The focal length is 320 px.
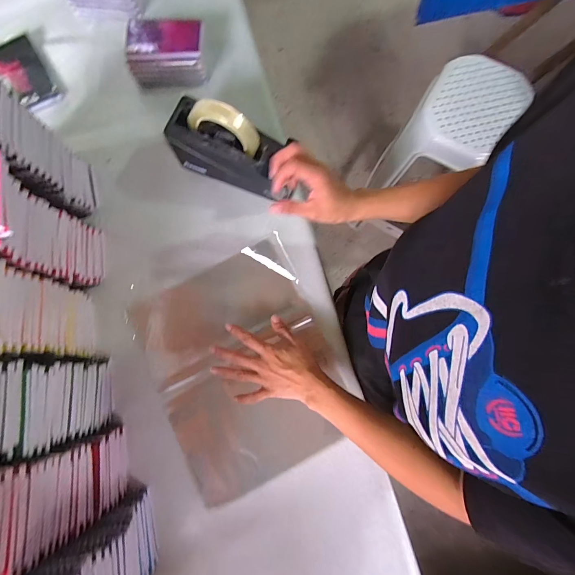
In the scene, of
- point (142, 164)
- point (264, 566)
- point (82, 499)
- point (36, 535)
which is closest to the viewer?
point (36, 535)

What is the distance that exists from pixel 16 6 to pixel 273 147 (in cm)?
58.8

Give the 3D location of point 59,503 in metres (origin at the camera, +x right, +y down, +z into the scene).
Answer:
(-0.242, 0.230, 0.339)

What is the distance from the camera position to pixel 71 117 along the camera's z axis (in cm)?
56.5

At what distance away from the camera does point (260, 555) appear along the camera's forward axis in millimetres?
429

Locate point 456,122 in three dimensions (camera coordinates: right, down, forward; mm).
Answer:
(439, -428, 828)

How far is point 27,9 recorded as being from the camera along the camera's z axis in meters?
0.599

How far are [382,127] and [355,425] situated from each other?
4.269 feet

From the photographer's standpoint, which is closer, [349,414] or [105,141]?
[349,414]

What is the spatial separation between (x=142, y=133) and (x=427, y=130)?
709 millimetres

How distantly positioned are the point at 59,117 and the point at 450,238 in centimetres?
66.7

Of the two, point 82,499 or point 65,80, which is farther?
point 65,80

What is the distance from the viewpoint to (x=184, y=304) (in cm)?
50.7

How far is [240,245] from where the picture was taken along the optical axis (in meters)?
0.524

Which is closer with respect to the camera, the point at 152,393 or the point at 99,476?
the point at 99,476

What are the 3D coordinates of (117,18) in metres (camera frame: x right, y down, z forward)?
(-0.324, -0.512, 0.607)

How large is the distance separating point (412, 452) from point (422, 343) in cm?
16.7

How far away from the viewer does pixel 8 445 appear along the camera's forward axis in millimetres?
303

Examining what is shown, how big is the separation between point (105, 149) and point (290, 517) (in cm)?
65.2

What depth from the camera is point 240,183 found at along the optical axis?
1.705ft

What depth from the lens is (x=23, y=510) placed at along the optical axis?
293 millimetres

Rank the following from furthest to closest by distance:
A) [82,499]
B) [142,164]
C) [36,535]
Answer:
[142,164] → [82,499] → [36,535]

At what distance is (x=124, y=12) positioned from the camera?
0.602 meters
